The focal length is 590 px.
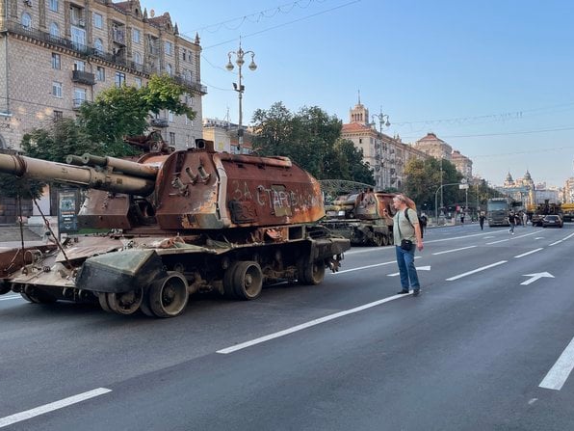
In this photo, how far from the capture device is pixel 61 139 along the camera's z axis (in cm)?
3137

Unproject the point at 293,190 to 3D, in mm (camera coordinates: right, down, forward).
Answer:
(123, -491, 11593)

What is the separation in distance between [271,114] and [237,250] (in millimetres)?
38549

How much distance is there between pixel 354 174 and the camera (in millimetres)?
70524

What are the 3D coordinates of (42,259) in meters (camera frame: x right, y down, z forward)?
(-3.59, 0.65, 8.72)

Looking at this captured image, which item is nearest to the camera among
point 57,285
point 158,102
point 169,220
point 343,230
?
point 57,285

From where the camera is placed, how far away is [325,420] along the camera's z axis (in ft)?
13.8

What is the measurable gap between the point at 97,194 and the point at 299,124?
38.5 meters

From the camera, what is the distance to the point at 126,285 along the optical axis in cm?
713

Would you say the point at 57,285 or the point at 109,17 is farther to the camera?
the point at 109,17

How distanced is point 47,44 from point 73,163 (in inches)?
1747

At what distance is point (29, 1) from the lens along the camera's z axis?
1836 inches

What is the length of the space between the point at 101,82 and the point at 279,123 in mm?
18505

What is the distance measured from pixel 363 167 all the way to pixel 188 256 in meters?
64.3

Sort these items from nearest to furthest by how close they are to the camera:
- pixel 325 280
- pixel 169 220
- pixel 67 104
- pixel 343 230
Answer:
pixel 169 220 → pixel 325 280 → pixel 343 230 → pixel 67 104

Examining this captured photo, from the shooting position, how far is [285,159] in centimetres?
1191

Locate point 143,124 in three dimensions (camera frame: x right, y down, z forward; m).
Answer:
(-8.41, -5.29, 34.57)

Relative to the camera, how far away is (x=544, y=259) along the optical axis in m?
17.8

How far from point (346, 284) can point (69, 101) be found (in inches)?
1739

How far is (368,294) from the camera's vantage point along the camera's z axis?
1047 centimetres

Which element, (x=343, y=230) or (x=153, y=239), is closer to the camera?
(x=153, y=239)

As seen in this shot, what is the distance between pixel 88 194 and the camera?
35.0 ft
